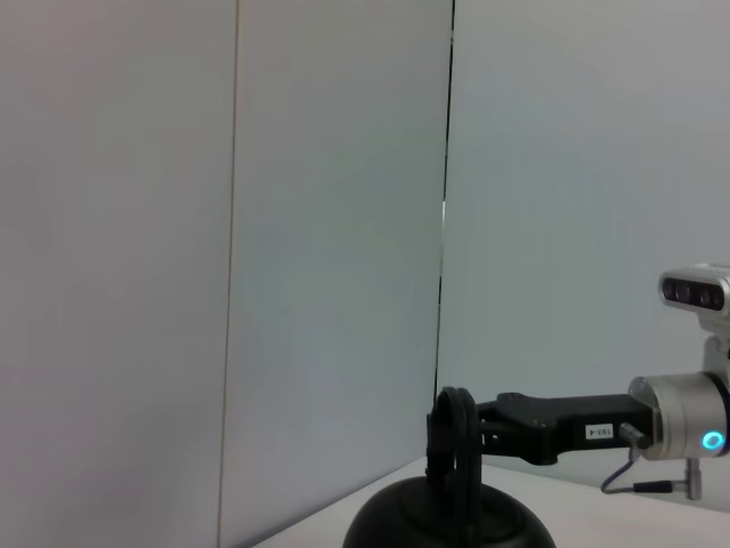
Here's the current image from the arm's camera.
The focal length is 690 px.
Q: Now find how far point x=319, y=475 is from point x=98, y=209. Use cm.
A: about 38.2cm
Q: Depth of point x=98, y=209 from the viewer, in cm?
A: about 48.4cm
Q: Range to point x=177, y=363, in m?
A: about 0.554m
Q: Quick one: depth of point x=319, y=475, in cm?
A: about 73.2cm
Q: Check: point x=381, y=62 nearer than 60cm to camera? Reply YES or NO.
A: NO
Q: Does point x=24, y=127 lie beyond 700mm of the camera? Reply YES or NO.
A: NO
